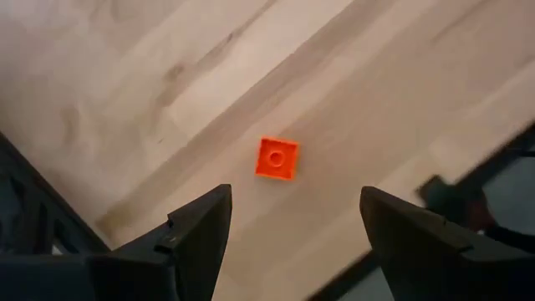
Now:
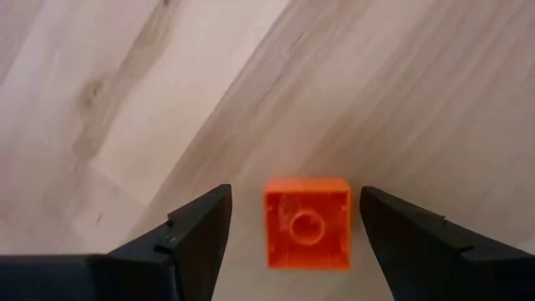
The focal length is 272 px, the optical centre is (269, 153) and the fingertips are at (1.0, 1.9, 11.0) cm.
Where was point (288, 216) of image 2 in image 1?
[269, 151]
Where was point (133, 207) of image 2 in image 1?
[183, 138]
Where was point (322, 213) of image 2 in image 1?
[285, 153]
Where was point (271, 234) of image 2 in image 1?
[260, 158]
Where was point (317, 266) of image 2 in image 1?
[276, 176]
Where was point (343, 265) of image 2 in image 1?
[288, 177]
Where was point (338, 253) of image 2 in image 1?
[287, 172]
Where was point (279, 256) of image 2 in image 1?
[261, 168]
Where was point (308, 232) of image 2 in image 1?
[277, 160]
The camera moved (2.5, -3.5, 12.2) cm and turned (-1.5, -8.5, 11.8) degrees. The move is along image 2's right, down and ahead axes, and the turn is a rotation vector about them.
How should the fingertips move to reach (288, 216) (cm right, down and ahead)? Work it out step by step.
In image 1: (269, 151)
Lens distortion: small
Without the rotation = (269, 151) rotated by (1.5, 8.5, -11.8) degrees = (308, 140)
Disparity in y = 140 - 216 = -76 px
Pixels from centre = 140 - 153 = -13 px
Depth = (focal length * move down - pixels from centre * move ahead) / disparity = (272 * (-3.5) - (-13) * 12.2) / (-76) = (-952 - (-158.6)) / (-76) = -793.4 / (-76) = 10.4 cm
Right of the camera = (x - centre x) * depth / focal length = (288 - 269) * 10.4 / 272 = 0.7 cm
Down from the camera = (y - centre y) * depth / focal length = (216 - 153) * 10.4 / 272 = 2.4 cm
Offset = (right, down, depth) - fingertips = (0.7, 2.4, 10.4) - (1.0, 1.9, 11.0) = (-0.3, 0.5, -0.6) cm
Would closing now pinch that exact spot? yes
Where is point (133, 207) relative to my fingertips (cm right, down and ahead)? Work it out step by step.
In image 1: (183, 138)
Lens distortion: small
Without the rotation = (183, 138) rotated by (1.5, 8.5, -11.8) degrees = (223, 145)
Disparity in x = 223 - 133 = 90 px
Pixels from centre = 223 - 269 = -46 px
Depth = (focal length * move right - pixels from centre * move ahead) / disparity = (272 * 2.5 - (-46) * 12.2) / 90 = (680 - (-561.2)) / 90 = 1241.2 / 90 = 13.8 cm
Right of the camera = (x - centre x) * depth / focal length = (133 - 269) * 13.8 / 272 = -6.9 cm
Down from the camera = (y - centre y) * depth / focal length = (207 - 153) * 13.8 / 272 = 2.7 cm
Offset = (right, down, depth) - fingertips = (-6.9, 2.7, 13.8) - (1.0, 1.9, 11.0) = (-7.9, 0.8, 2.8) cm
Would closing now pinch that exact spot? no
